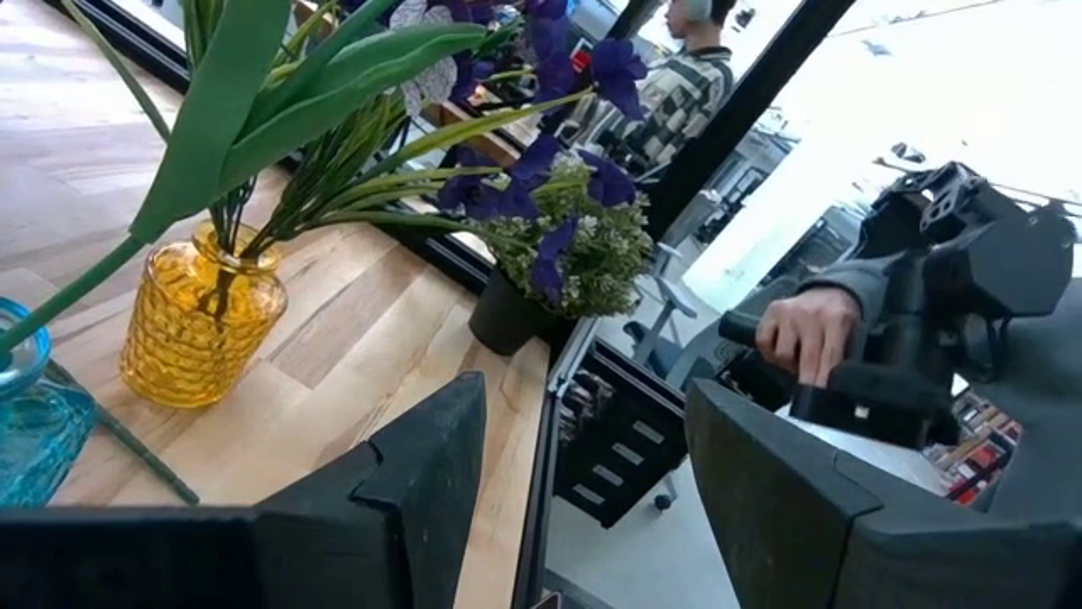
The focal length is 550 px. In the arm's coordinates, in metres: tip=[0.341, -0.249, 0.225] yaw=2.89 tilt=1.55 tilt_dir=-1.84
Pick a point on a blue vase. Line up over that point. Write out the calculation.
Blue vase: pixel (46, 406)
Going straight down, the gripper lands: below the image
Offset right in the image ≈ -0.115 m
Offset up in the image ≈ 0.057 m
Image right, in the arm's axes = (cos(yaw), sin(yaw)) = (cos(2.89), sin(2.89)) = (-0.969, 0.249)
Image up, in the arm's axes = (-sin(yaw), cos(yaw)) = (-0.249, -0.969)
Move = offset right × image right + offset up × image up = -0.115 × (-0.969, 0.249) + 0.057 × (-0.249, -0.969) = (0.097, -0.084) m
Target = tip + move = (0.341, -0.249) + (0.097, -0.084) = (0.438, -0.333) m
Distance to move = √(0.097² + (-0.084)²) = 0.128 m
Lined up already (within 0.02 m)? 0.128 ≥ 0.02, so no
